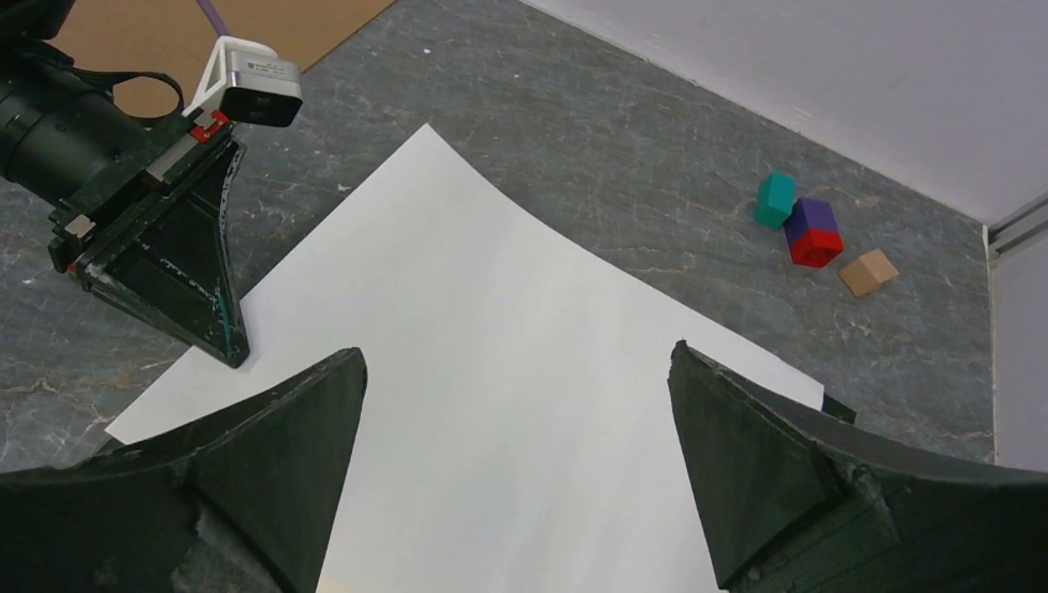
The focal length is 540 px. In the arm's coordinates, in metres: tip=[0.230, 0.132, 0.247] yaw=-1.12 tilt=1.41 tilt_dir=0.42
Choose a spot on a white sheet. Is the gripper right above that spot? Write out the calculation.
White sheet: at (518, 491)
Going straight down, the gripper lands at: (455, 501)
Offset right in the image ≈ 0.042 m
Offset up in the image ≈ 0.007 m
Image right, in the arm's axes = (cos(yaw), sin(yaw)) = (cos(-1.12), sin(-1.12)) = (0.436, -0.900)
Image up, in the arm's axes = (-sin(yaw), cos(yaw)) = (0.900, 0.436)
Move = offset right × image right + offset up × image up = 0.042 × (0.436, -0.900) + 0.007 × (0.900, 0.436) = (0.025, -0.035) m
New position = tip + move = (0.230, 0.132) + (0.025, -0.035) = (0.255, 0.097) m
Length of the move = √(0.025² + (-0.035)²) = 0.043 m
Lined up (within 0.02 m)? 0.043 ≥ 0.02, so no
